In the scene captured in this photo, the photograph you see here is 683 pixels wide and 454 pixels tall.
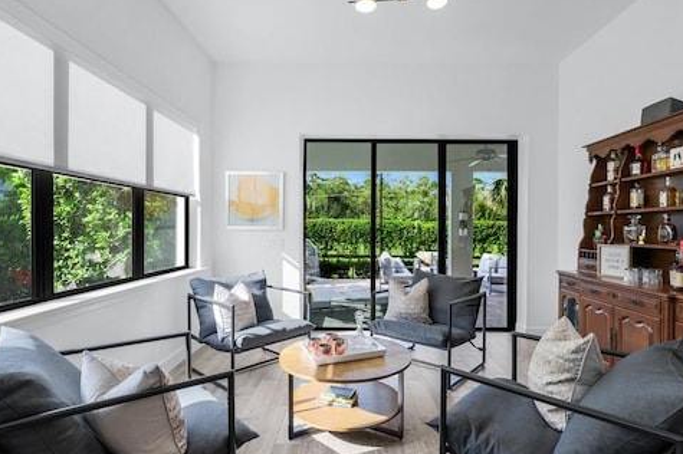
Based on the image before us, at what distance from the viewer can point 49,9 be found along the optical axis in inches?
86.3

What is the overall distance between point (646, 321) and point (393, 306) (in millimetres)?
1898

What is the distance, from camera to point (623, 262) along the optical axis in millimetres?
3076

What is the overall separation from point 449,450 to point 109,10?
3.21 metres

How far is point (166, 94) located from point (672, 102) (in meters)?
3.84

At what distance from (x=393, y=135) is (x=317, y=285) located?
6.41ft

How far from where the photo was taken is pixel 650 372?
4.61ft

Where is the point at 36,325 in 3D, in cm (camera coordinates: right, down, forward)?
(-152, 49, 210)

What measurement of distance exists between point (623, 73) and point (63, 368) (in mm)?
4487

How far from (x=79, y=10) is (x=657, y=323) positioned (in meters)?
3.92

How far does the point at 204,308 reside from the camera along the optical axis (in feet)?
11.3

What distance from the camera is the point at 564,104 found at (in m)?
4.48

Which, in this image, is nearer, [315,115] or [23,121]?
[23,121]

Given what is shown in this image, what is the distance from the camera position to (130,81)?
9.61 ft

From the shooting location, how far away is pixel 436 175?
15.8 feet

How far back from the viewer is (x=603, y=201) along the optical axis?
3.57m

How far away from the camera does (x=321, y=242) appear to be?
4863 mm

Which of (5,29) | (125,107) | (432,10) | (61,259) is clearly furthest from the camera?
(432,10)

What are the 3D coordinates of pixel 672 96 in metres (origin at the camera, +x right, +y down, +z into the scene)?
(2.50, -0.98, 3.04)

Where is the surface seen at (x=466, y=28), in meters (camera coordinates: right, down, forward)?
(1.15, -1.83, 3.76)

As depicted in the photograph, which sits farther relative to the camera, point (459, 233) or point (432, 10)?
point (459, 233)

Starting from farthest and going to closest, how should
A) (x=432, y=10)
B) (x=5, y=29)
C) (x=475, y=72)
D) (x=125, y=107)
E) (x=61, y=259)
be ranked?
(x=475, y=72)
(x=432, y=10)
(x=125, y=107)
(x=61, y=259)
(x=5, y=29)
